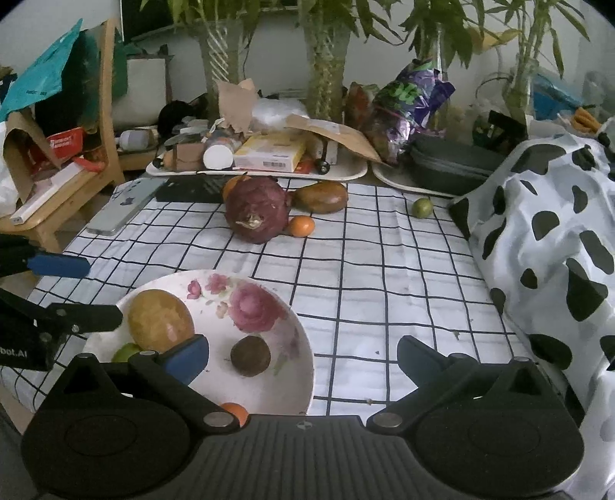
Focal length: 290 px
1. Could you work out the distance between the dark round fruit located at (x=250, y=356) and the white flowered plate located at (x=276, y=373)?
Approximately 2.7 centimeters.
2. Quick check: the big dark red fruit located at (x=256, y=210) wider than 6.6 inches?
No.
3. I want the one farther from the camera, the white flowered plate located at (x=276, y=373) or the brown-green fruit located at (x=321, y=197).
The brown-green fruit.
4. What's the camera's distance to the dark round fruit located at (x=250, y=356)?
Approximately 20.8 centimeters.
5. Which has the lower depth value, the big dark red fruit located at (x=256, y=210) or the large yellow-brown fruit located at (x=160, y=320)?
The large yellow-brown fruit.
